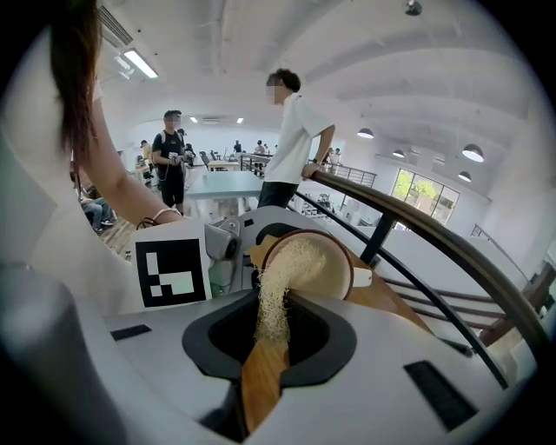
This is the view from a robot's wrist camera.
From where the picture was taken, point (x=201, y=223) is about 10cm away.
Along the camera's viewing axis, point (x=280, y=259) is 10cm out.
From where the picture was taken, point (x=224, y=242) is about 10cm away.
